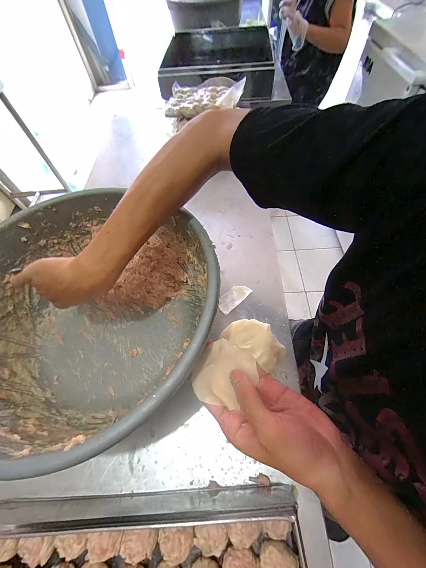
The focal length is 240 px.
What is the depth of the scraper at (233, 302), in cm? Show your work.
Edges: (219, 310), (246, 286)
Real size ≈ 7.0 cm
Apparent size = √((246 - 219)² + (310 - 286)²) = 36 px
Distance = focal length · real size / apparent size = 240 · 7.0 / 36 = 46.7 cm
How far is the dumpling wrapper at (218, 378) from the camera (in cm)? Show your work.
Edges: (238, 347), (204, 404)
Real size ≈ 7.2 cm
Apparent size = √((238 - 204)² + (404 - 347)²) = 66 px
Distance = focal length · real size / apparent size = 240 · 7.2 / 66 = 26.2 cm
